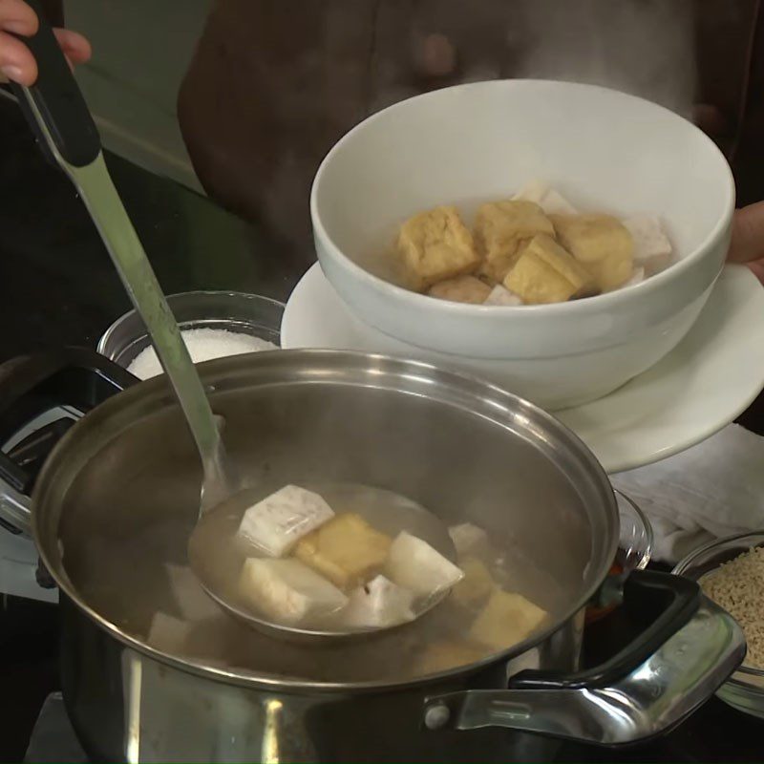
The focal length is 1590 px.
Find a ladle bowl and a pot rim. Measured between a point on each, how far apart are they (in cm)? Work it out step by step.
Ladle bowl: pixel (343, 498), depth ≈ 64.1 cm
Pot rim: pixel (232, 382), depth ≈ 62.7 cm
Difference in the image plane ≈ 6.4 cm
Depth difference = 64.1 − 62.7 = 1.4 cm
Total distance = √(difference in the image plane² + depth difference²) = √(6.4² + 1.4²) = 6.6 cm
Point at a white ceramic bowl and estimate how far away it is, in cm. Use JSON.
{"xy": [497, 166], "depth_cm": 73.6}
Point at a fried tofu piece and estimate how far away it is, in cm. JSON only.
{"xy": [345, 550], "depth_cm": 59.6}
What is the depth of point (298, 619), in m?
0.56
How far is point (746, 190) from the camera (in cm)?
91.4
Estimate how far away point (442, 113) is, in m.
0.72
